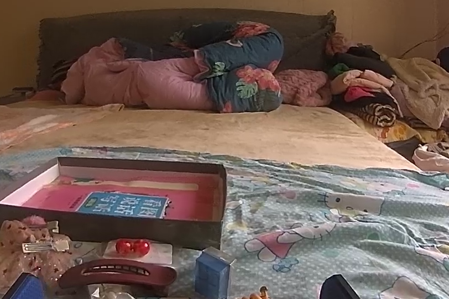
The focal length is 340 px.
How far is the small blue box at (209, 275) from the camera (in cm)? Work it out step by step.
True size ≈ 3.4 cm
Opposite edges: (193, 273), (230, 278)
Size in the image = √((230 − 193)² + (278 − 273)²) = 37 px
Depth = focal length × true size ÷ size in the image = 340 × 3.4 ÷ 37 = 31.2 cm
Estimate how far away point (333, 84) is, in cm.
176.2
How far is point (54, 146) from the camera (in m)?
0.801
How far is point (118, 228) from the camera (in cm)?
36.6
